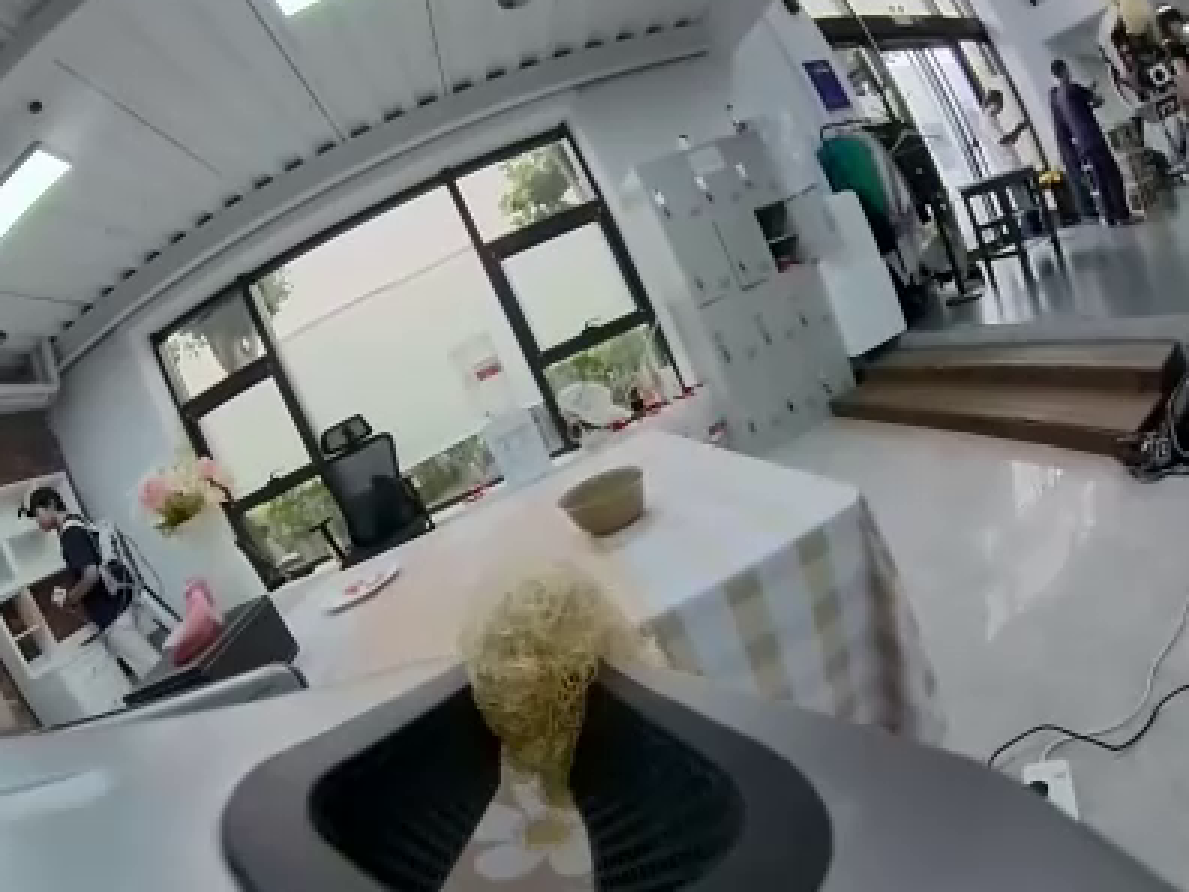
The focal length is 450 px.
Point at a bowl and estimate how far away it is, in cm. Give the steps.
Position in the image: (608, 494)
Endpoints: (570, 520), (643, 484)
Size in the image = √((643 − 570)² + (520 − 484)²) = 81 px
Physical size ≈ 9.5 cm
Distance = focal length × physical size / size in the image = 450 × 9.5 / 81 = 52.8 cm
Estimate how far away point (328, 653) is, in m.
0.53
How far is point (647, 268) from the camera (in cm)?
284.9
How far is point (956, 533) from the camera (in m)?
1.19
